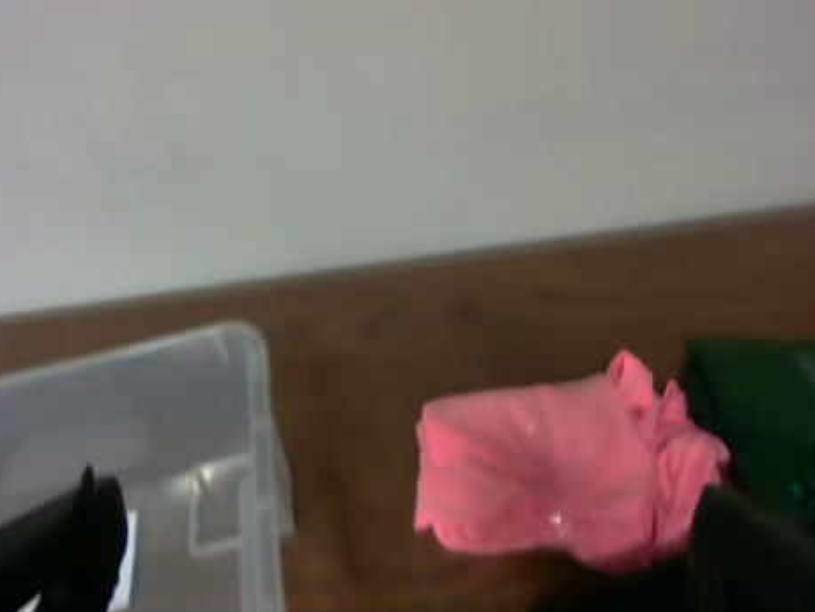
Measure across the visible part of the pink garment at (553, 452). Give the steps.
True size: about 20.1 cm
Opposite edges: (418, 436), (718, 473)
Size in the image = sqrt((718 - 418)^2 + (473 - 436)^2) = 302 px
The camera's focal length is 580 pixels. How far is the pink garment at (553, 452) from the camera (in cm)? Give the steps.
Depth = focal length * true size / size in the image = 580 * 20.1 / 302 = 38.6 cm
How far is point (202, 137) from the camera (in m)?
0.485
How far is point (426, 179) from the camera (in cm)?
54.0
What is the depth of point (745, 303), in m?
0.517
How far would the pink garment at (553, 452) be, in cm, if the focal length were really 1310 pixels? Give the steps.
Depth = focal length * true size / size in the image = 1310 * 20.1 / 302 = 87.2 cm
